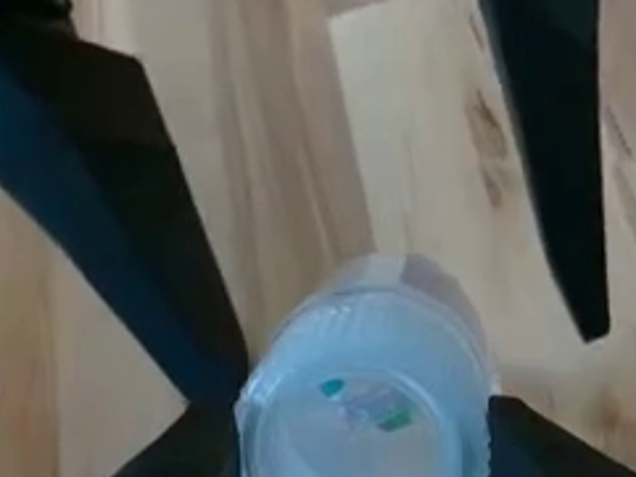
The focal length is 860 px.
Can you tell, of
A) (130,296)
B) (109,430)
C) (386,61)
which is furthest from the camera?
(386,61)

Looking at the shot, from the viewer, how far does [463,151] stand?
331 millimetres

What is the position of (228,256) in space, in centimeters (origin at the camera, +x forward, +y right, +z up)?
(33.6, -3.6, -0.8)

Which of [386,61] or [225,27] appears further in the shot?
[225,27]

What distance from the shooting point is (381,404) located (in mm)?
103

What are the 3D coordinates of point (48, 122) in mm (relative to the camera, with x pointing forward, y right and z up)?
(117, -37, 16)

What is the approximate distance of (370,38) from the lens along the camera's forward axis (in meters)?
0.36

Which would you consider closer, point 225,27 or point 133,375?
point 133,375

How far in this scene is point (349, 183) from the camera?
0.34 meters

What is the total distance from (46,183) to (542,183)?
0.07m

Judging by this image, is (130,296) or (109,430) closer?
(130,296)

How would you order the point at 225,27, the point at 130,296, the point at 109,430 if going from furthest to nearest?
1. the point at 225,27
2. the point at 109,430
3. the point at 130,296

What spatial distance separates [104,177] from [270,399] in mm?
42

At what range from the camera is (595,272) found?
0.13 m

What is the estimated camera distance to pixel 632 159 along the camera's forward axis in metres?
0.31

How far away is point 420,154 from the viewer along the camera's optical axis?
334 mm

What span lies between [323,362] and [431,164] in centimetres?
23.7

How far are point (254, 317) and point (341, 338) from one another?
8.72 inches

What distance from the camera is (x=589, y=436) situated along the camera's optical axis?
0.28 metres

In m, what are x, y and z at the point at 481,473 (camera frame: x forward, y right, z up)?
(0.101, 0.019, -0.028)

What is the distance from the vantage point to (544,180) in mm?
126

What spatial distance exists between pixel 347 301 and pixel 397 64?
25.4cm

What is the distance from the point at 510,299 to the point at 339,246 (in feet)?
0.22
